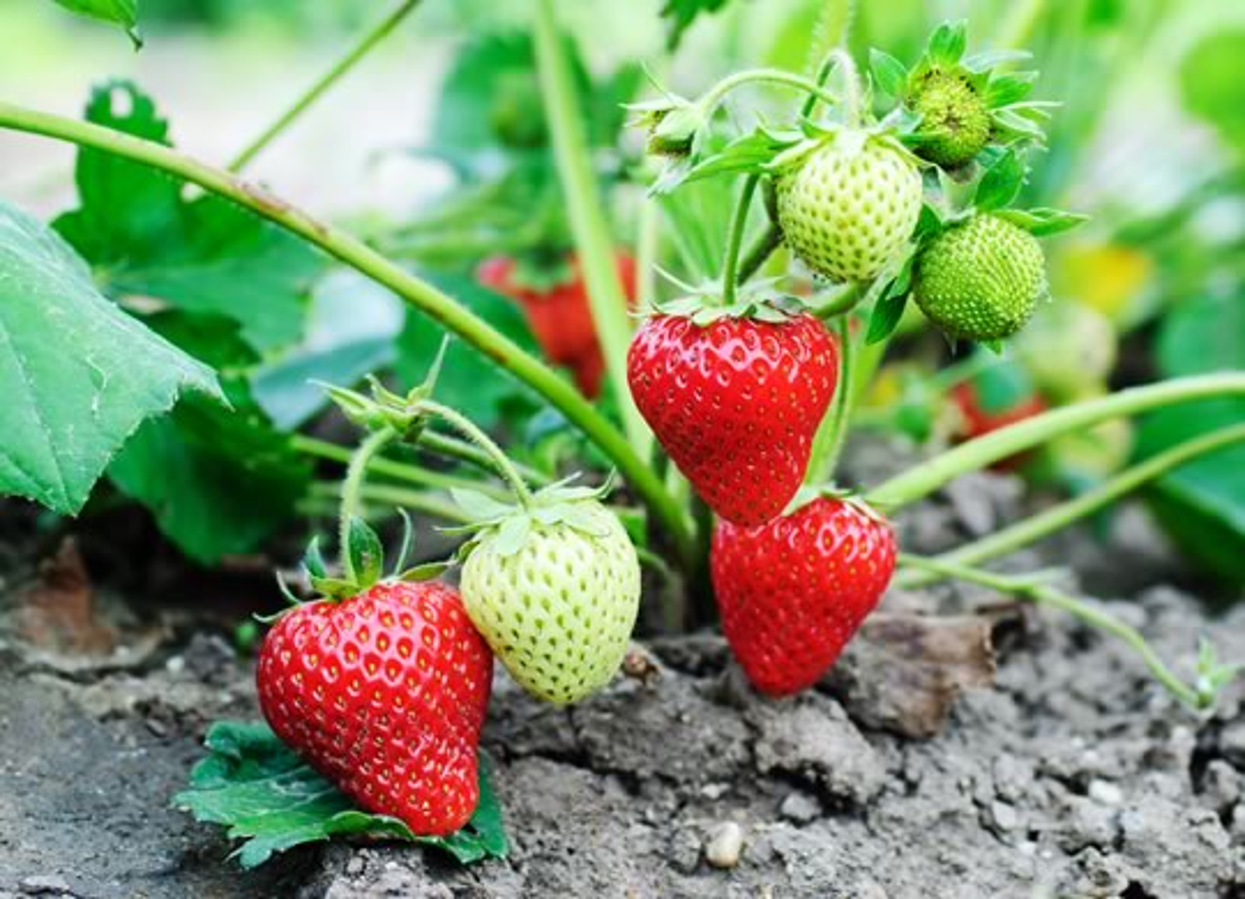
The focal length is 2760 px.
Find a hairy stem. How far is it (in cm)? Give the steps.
Pixel: (1068, 607)
Opposite edges: (902, 554), (1211, 699)
Apparent span = sqrt((1211 - 902)**2 + (699 - 554)**2) = 341 px
Real span ~ 6.1 cm
Depth = focal length * real span / apparent span = 2760 * 6.1 / 341 = 49.4 cm
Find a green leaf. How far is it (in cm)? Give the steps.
Pixel: (307, 801)
Opposite edges: (190, 780), (506, 842)
Apparent span = sqrt((506 - 190)**2 + (842 - 780)**2) = 322 px
Real span ~ 4.9 cm
Depth = focal length * real span / apparent span = 2760 * 4.9 / 322 = 42.0 cm
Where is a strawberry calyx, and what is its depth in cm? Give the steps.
Pixel: (358, 565)
Opposite edges: (277, 584), (448, 561)
Apparent span = sqrt((448 - 277)**2 + (584 - 561)**2) = 173 px
Real span ~ 2.6 cm
Depth = focal length * real span / apparent span = 2760 * 2.6 / 173 = 41.5 cm
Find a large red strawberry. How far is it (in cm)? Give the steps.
Pixel: (383, 699)
Opposite edges: (312, 602), (469, 817)
Apparent span = sqrt((469 - 312)**2 + (817 - 602)**2) = 266 px
Real span ~ 3.9 cm
Depth = focal length * real span / apparent span = 2760 * 3.9 / 266 = 40.5 cm
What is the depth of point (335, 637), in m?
0.404
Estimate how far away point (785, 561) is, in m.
0.438
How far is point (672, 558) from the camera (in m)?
0.481
